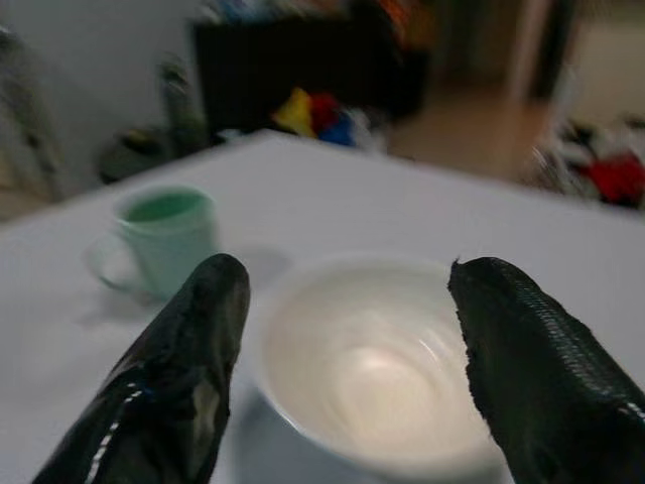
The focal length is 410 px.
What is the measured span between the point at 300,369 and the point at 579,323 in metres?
0.21

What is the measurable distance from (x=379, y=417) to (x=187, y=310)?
0.21 m

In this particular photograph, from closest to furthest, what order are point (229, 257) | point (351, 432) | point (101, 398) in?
point (101, 398), point (229, 257), point (351, 432)

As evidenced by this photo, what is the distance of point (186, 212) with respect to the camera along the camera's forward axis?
14.85 inches

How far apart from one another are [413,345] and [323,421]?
81mm

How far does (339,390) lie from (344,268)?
0.268ft

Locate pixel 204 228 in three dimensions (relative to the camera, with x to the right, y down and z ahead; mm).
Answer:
(-103, -8, 355)

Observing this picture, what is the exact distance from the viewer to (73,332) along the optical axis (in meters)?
0.33

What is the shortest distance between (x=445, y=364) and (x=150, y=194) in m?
0.29

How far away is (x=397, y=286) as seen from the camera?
0.29 meters

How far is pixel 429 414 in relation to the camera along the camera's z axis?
242 mm

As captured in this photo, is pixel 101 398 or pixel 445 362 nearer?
pixel 101 398

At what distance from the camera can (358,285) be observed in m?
0.29

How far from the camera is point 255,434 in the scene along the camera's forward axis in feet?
0.80

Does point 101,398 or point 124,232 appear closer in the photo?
point 101,398

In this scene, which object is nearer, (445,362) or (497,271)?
(497,271)

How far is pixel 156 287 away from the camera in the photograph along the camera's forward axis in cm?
35.4

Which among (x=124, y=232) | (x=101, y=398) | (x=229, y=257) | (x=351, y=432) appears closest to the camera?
(x=101, y=398)

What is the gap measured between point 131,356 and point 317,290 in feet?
0.73

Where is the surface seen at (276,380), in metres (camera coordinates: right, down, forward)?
(-0.026, 0.081, 0.231)

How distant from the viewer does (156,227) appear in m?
0.32

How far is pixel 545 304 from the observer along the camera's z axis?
71mm

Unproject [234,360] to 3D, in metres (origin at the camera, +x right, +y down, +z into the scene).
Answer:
(-0.018, 0.025, 0.085)
